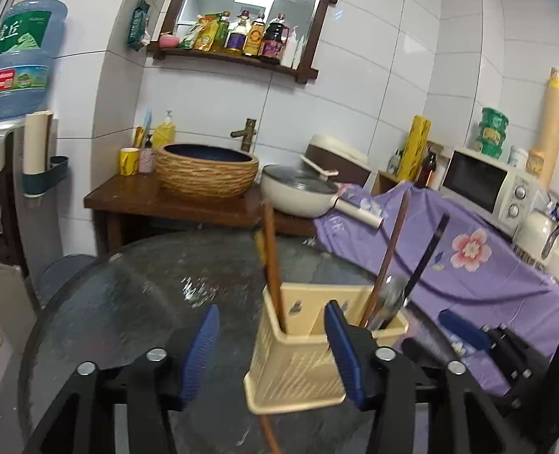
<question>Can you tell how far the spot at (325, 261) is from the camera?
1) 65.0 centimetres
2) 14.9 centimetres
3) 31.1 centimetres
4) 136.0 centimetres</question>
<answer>1</answer>
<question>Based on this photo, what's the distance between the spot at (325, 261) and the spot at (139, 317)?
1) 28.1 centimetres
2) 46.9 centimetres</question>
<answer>2</answer>
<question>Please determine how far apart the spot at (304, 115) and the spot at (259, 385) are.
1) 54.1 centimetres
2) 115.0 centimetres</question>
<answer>2</answer>
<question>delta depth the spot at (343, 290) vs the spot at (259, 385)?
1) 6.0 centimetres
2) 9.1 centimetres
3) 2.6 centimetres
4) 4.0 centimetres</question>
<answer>4</answer>
